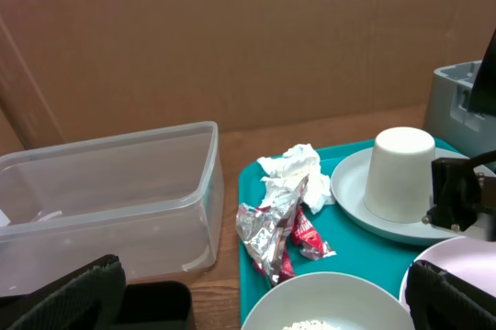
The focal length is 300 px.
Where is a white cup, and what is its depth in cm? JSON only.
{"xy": [399, 187], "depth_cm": 30.2}
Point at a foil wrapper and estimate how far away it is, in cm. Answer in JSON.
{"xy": [264, 223], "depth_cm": 29.3}
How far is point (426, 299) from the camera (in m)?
0.085
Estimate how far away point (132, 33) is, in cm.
54.4
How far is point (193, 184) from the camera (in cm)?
43.6
